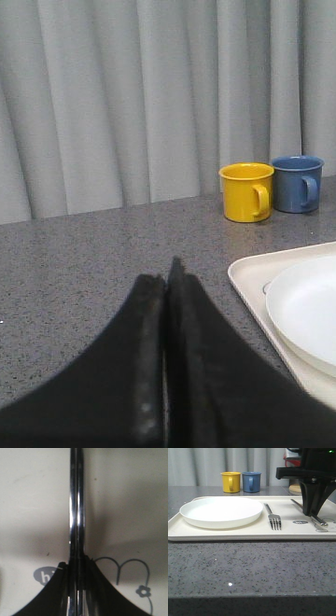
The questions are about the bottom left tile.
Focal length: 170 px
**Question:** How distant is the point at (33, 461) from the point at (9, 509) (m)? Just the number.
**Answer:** 0.037

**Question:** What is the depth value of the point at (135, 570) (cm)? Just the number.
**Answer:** 13.5

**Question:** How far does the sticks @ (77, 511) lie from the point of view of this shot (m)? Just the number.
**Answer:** 0.118

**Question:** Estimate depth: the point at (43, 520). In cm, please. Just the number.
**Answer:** 12.3

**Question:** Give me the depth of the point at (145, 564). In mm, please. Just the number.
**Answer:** 133

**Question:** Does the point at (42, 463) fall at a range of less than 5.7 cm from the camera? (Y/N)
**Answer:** N.

